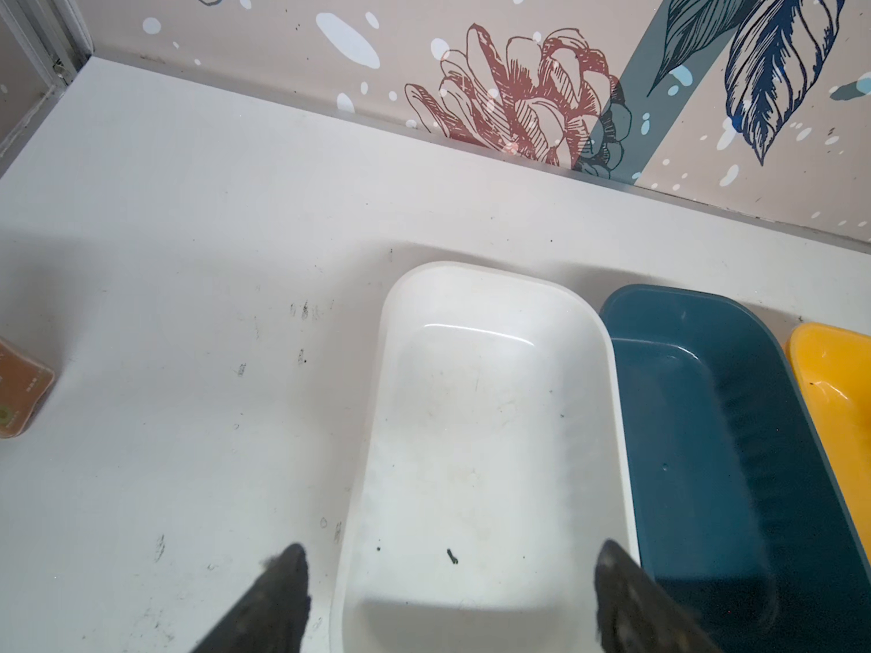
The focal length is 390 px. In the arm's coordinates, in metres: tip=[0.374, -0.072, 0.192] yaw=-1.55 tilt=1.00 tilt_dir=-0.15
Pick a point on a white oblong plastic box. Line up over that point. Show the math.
White oblong plastic box: at (489, 503)
Spot straight below the gripper: (378, 565)
Offset right in the image ~ 0.075 m
Offset up in the image ~ 0.035 m
Image right, in the arm's axes = (cos(yaw), sin(yaw)) = (cos(-1.55), sin(-1.55)) = (0.021, -1.000)
Image up, in the arm's axes = (-sin(yaw), cos(yaw)) = (1.000, 0.021)
Move = offset right * image right + offset up * image up = 0.075 * (0.021, -1.000) + 0.035 * (1.000, 0.021) = (0.037, -0.074) m
Target = tip + move = (0.374, -0.072) + (0.037, -0.074) = (0.411, -0.146) m
Distance to move = sqrt(0.037**2 + (-0.074)**2) = 0.083 m
Already lined up (within 0.02 m)? 0.083 >= 0.02, so no
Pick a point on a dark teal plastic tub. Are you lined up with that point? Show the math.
Dark teal plastic tub: at (747, 535)
Spot straight below the gripper: (378, 565)
Offset right in the image ~ 0.286 m
Offset up in the image ~ 0.018 m
Image right, in the arm's axes = (cos(yaw), sin(yaw)) = (cos(-1.55), sin(-1.55)) = (0.021, -1.000)
Image up, in the arm's axes = (-sin(yaw), cos(yaw)) = (1.000, 0.021)
Move = offset right * image right + offset up * image up = 0.286 * (0.021, -1.000) + 0.018 * (1.000, 0.021) = (0.024, -0.286) m
Target = tip + move = (0.374, -0.072) + (0.024, -0.286) = (0.398, -0.358) m
Distance to move = sqrt(0.024**2 + (-0.286)**2) = 0.287 m
Lined up (within 0.02 m)? 0.287 >= 0.02, so no
